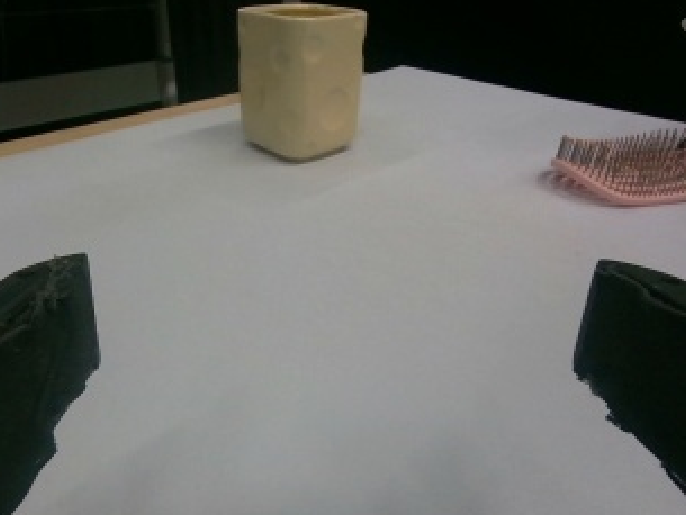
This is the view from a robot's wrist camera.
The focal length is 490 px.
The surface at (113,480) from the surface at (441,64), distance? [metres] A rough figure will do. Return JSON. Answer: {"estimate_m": 1.32}
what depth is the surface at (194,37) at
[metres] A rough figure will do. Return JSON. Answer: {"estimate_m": 1.89}
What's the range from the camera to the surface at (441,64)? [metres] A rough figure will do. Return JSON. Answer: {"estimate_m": 1.30}
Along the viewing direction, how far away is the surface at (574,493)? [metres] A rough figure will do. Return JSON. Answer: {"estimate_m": 0.17}
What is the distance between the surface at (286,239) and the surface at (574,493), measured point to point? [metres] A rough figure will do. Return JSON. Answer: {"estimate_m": 0.19}
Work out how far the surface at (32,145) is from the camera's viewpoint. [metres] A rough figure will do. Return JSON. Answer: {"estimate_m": 0.45}
